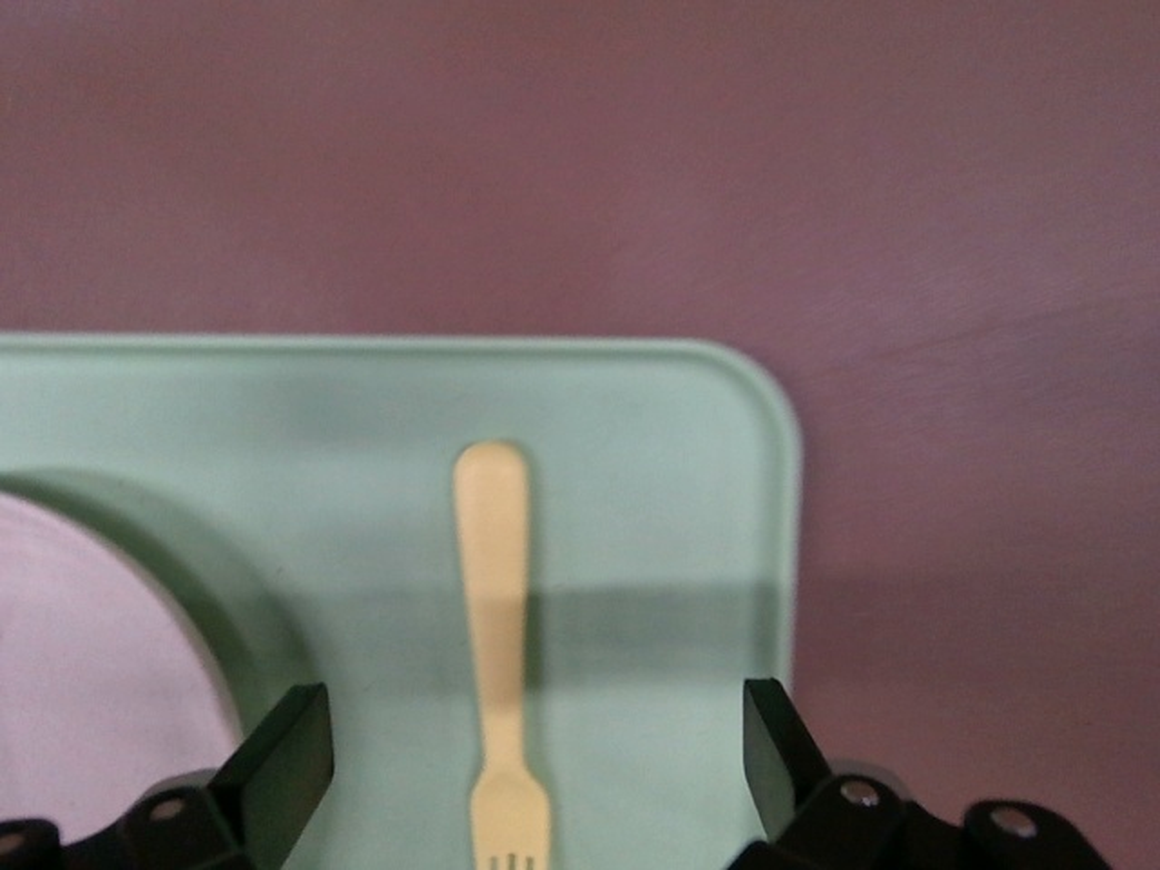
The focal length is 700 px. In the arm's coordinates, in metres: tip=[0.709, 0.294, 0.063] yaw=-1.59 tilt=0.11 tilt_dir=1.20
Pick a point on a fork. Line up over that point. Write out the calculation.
Fork: at (510, 798)
Going straight down, the gripper lands at: (567, 613)
Gap right in the image: about -0.020 m
Gap up in the image: about -0.062 m
Image right, in the arm's axes = (cos(yaw), sin(yaw)) = (cos(-1.59), sin(-1.59)) = (-0.019, -1.000)
Image up, in the arm's axes = (-sin(yaw), cos(yaw)) = (1.000, -0.019)
Move = gap right * image right + gap up * image up = -0.020 * (-0.019, -1.000) + (-0.062) * (1.000, -0.019) = (-0.062, 0.021) m
New position = tip + move = (0.709, 0.294) + (-0.062, 0.021) = (0.647, 0.315) m
Distance to move = sqrt((-0.062)^2 + 0.021^2) = 0.065 m
Lined up to begin with (within 0.02 m)? 0.065 >= 0.02, so no
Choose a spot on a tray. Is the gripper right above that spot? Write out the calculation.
Tray: at (272, 472)
Going straight down, the gripper lands at: (567, 613)
Gap right in the image: about -0.094 m
Gap up in the image: about 0.045 m
Image right, in the arm's axes = (cos(yaw), sin(yaw)) = (cos(-1.59), sin(-1.59)) = (-0.019, -1.000)
Image up, in the arm's axes = (-sin(yaw), cos(yaw)) = (1.000, -0.019)
Move = gap right * image right + gap up * image up = -0.094 * (-0.019, -1.000) + 0.045 * (1.000, -0.019) = (0.047, 0.093) m
New position = tip + move = (0.709, 0.294) + (0.047, 0.093) = (0.756, 0.387) m
Distance to move = sqrt(0.047^2 + 0.093^2) = 0.104 m
Lined up (within 0.02 m)? 0.104 >= 0.02, so no
